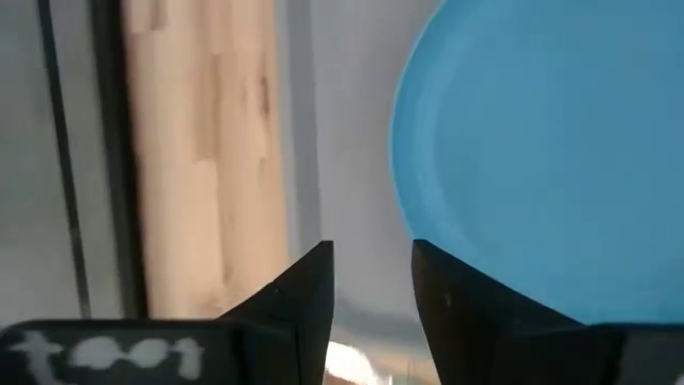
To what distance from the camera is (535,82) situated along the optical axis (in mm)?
214

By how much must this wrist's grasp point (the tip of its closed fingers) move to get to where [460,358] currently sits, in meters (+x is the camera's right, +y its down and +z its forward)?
(0.015, 0.016, -0.036)

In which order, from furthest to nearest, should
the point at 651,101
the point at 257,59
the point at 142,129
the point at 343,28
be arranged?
1. the point at 142,129
2. the point at 257,59
3. the point at 343,28
4. the point at 651,101

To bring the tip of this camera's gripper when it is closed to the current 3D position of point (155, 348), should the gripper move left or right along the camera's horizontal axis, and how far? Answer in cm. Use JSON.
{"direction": "left", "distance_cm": 2.9}

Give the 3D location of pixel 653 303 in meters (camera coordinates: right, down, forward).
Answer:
(0.187, 0.065, 0.207)

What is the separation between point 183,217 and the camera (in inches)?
12.93

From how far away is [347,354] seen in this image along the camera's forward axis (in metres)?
0.290

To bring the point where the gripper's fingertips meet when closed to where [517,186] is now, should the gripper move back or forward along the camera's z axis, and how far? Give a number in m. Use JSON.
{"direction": "forward", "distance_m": 0.118}

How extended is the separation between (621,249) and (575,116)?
0.286ft

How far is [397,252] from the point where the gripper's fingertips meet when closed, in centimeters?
16.2

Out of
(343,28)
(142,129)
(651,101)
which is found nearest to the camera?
(651,101)

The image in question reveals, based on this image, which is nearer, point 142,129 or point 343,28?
point 343,28

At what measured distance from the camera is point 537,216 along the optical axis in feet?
0.738

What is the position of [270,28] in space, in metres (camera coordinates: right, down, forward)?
(-0.058, -0.133, 0.273)

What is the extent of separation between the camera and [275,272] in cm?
30.5

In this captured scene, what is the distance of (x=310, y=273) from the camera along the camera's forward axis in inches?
3.14

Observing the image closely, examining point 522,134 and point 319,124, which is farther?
point 319,124

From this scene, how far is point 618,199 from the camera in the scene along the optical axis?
21.0cm

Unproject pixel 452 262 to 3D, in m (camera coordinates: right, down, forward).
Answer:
(0.027, 0.017, 0.088)

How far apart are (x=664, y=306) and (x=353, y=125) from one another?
0.227m

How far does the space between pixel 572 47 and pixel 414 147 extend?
0.360 feet

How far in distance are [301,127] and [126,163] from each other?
190mm

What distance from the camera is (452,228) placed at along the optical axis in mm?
244

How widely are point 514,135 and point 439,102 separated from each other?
0.053 meters

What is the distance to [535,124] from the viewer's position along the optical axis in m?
0.218

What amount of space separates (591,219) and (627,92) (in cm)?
7.8
